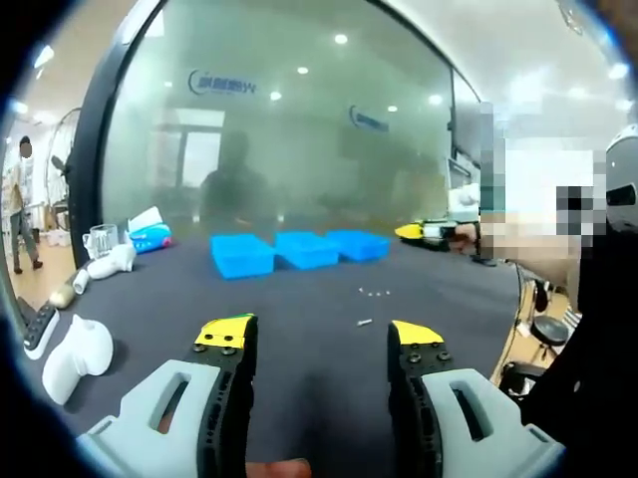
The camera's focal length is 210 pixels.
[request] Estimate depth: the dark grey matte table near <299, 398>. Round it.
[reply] about 0.14 metres
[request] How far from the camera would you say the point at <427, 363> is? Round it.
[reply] about 0.06 metres
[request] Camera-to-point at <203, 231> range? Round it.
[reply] about 0.60 metres
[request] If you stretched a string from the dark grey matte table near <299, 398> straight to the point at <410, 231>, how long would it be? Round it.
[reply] about 0.38 metres
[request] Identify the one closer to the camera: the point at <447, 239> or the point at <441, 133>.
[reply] the point at <447, 239>
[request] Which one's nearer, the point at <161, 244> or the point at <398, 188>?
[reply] the point at <161, 244>
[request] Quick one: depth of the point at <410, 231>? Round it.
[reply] about 0.42 metres
